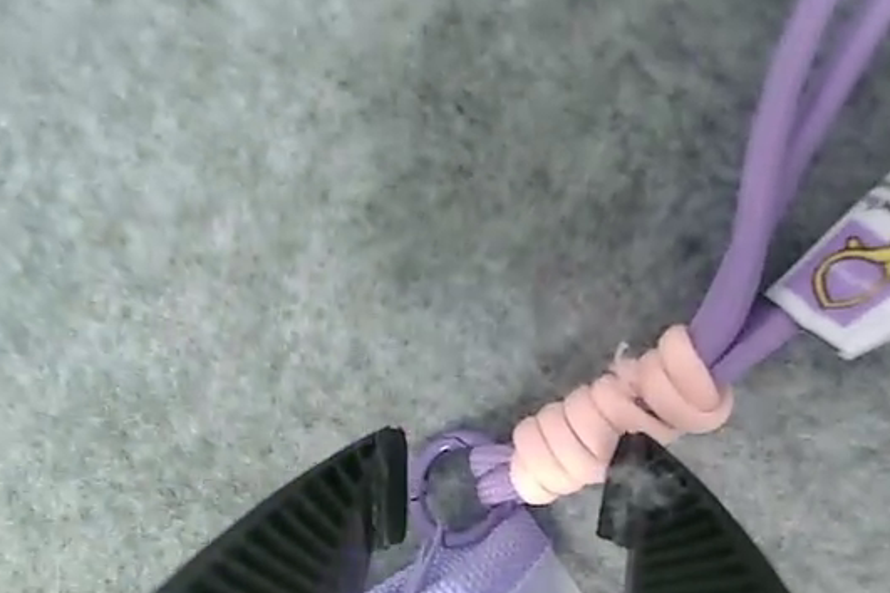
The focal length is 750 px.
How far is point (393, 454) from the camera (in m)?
0.120
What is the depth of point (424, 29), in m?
0.146
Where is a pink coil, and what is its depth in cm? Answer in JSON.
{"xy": [619, 414], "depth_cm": 13.2}
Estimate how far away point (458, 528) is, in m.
0.156
